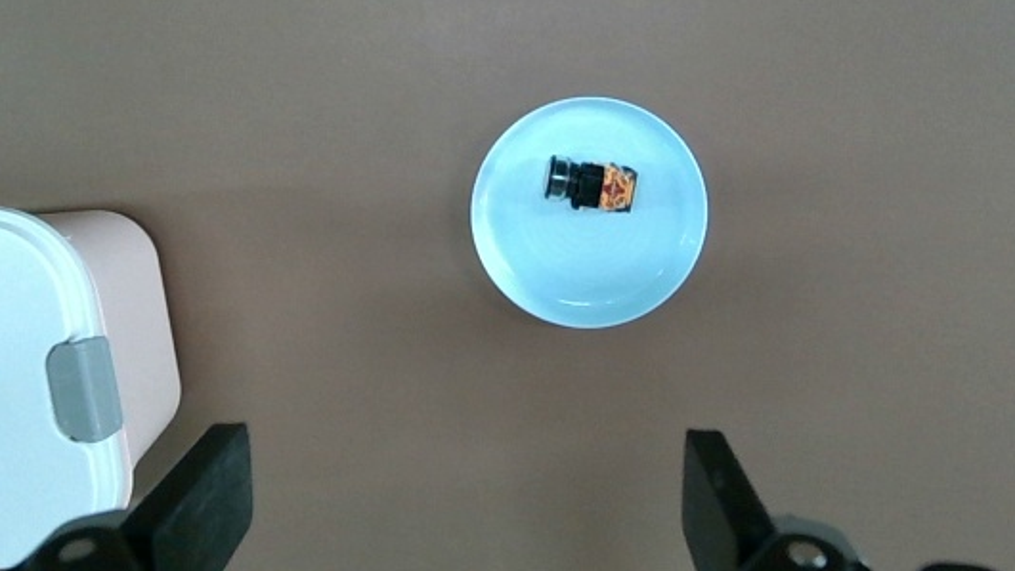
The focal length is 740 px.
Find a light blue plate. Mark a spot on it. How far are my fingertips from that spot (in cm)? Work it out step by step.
Where the fingertips would meet: at (474, 447), depth: about 16.4 cm
Light blue plate: at (589, 272), depth: about 60.4 cm
Ahead = object depth - fingertip depth = 60.4 - 16.4 = 44.0 cm
Right of the fingertips: about 6.5 cm
Down from the fingertips: about 1.6 cm
Straight-line distance = sqrt(ahead^2 + right^2 + down^2) = sqrt(44.0^2 + 6.5^2 + 1.6^2) = 44.5 cm
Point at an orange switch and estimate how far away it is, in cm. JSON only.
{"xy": [595, 182], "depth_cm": 57.0}
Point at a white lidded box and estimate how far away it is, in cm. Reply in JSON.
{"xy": [2, 369], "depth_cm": 45.7}
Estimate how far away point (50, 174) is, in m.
0.60
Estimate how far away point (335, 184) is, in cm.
59.8
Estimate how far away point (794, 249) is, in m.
0.60
